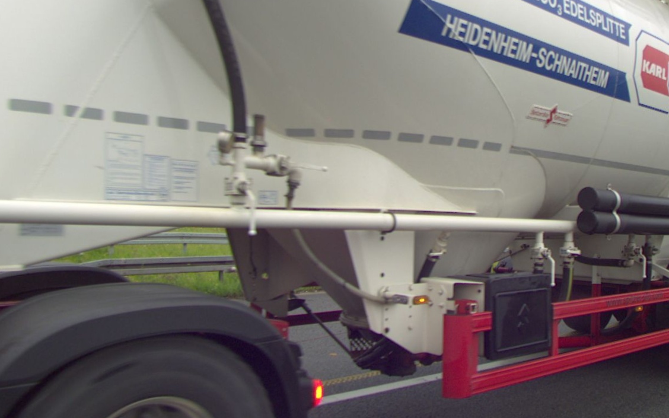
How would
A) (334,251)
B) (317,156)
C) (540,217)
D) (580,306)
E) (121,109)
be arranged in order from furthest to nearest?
(580,306)
(540,217)
(334,251)
(317,156)
(121,109)

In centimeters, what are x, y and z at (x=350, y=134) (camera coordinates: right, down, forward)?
(9, -40, 329)

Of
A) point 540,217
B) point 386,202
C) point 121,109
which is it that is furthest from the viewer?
point 540,217

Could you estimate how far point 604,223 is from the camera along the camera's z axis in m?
4.19

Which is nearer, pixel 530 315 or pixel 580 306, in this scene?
pixel 530 315

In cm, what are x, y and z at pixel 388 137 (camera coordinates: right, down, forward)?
(32, -39, 335)

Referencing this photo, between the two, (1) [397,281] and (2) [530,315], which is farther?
(2) [530,315]

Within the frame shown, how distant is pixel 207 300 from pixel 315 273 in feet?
3.45

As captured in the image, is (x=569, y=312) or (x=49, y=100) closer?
(x=49, y=100)

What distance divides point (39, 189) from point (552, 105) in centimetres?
299

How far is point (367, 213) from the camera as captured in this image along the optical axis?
10.4 feet

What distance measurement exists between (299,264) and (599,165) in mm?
2520

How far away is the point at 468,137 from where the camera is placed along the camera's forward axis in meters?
3.39

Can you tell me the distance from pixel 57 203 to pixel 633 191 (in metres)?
4.43

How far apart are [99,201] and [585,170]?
11.0 ft

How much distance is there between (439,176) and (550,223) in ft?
3.24

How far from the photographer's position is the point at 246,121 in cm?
335

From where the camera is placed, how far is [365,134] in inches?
128

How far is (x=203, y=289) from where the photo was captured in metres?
3.89

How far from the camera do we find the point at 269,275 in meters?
4.67

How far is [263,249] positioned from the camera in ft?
15.7

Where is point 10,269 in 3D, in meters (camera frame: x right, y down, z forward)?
(-1.37, 0.25, 2.65)

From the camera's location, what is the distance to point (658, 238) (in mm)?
4986
